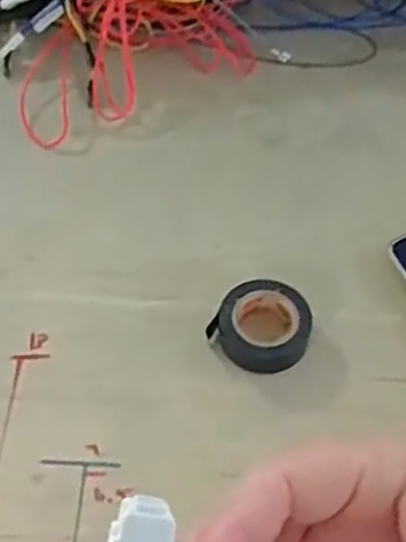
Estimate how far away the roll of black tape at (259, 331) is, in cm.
41.0
